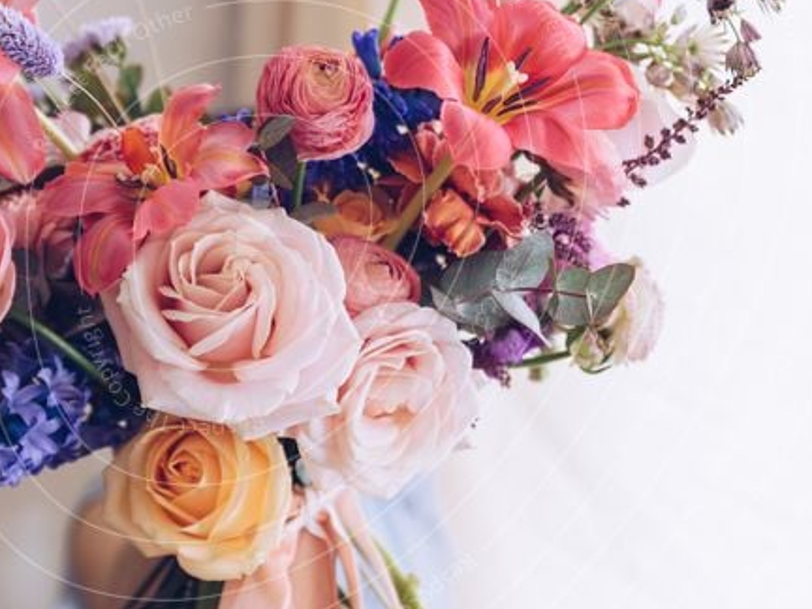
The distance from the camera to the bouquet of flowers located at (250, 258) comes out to 26 inches.
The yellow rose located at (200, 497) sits 28 inches from the camera.
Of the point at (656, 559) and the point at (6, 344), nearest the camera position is the point at (6, 344).
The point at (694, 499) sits 38 inches from the camera.
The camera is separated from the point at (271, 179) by 27 inches.
